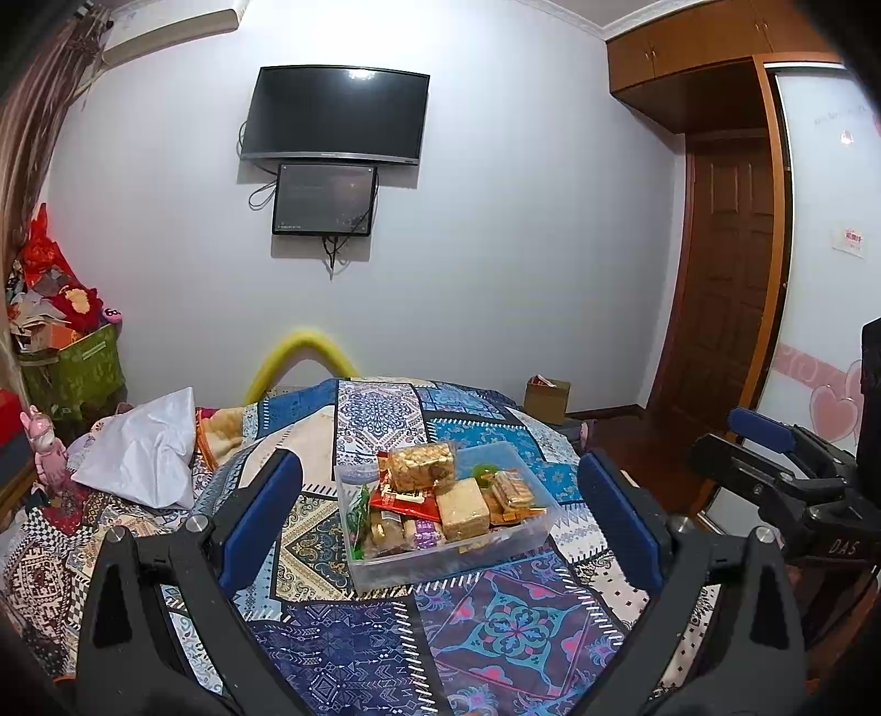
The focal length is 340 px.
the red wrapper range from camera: 37.2 centimeters.
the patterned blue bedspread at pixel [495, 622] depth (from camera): 27.6 centimeters.
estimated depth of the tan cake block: 36.5 centimeters.
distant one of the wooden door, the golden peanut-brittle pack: The wooden door.
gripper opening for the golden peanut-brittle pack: 7.6 centimeters.
